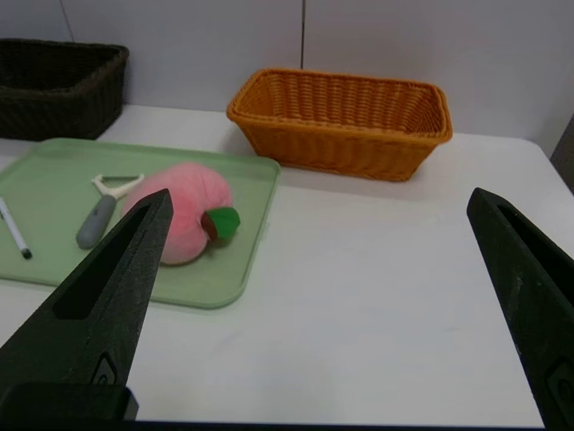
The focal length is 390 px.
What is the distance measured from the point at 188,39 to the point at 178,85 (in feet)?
0.28

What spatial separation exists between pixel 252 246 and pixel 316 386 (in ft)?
0.57

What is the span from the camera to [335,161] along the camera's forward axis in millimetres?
534

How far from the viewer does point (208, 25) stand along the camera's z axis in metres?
0.62

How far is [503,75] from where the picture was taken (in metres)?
0.59

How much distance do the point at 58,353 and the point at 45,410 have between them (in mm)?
12

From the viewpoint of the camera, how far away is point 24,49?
2.206ft

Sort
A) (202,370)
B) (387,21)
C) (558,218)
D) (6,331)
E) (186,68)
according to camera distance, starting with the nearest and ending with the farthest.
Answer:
(202,370)
(6,331)
(558,218)
(387,21)
(186,68)

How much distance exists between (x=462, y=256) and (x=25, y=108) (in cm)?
61.6

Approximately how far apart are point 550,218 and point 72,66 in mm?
782

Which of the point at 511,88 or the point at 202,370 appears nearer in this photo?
the point at 202,370

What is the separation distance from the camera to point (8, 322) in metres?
0.35

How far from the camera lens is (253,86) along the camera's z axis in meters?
0.59

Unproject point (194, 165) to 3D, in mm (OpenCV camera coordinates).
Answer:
(-99, -53, 414)

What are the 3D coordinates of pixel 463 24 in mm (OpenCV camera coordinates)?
(254, -275, 559)

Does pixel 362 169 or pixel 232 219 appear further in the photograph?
pixel 362 169

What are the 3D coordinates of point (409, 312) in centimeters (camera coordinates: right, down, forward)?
(11.6, 9.3, 36.9)

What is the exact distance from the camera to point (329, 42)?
0.60 meters

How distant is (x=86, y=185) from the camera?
0.52 m

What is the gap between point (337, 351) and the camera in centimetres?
33.6

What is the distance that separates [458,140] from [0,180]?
685 mm

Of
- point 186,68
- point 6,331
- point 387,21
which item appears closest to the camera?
point 6,331

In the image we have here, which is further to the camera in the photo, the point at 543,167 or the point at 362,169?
the point at 543,167
